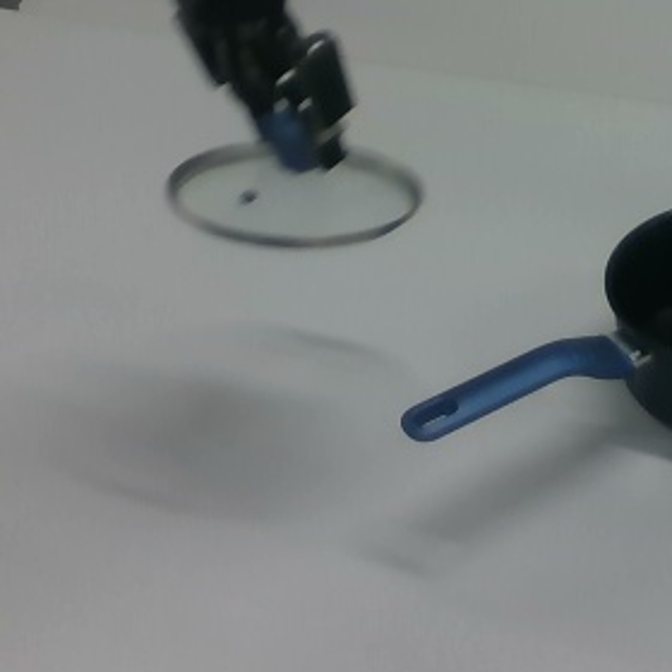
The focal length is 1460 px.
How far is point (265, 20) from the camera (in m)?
0.874
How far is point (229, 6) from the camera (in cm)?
86.1
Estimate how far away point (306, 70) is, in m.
0.869
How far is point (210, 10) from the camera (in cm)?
86.3
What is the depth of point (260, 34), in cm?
88.5
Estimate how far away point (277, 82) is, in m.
0.902
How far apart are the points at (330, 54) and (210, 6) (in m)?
0.076
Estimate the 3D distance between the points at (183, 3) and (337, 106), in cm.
11.2
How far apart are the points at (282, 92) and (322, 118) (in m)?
0.032
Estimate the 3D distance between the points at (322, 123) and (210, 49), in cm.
11.3
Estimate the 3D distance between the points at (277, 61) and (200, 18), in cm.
5.5
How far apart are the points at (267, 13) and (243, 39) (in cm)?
4.0
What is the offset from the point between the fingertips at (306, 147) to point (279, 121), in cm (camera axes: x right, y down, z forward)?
-2.0, -1.8, 1.8
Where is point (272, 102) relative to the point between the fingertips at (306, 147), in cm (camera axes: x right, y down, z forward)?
-2.4, -3.1, 0.9
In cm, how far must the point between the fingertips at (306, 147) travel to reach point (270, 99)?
4.1
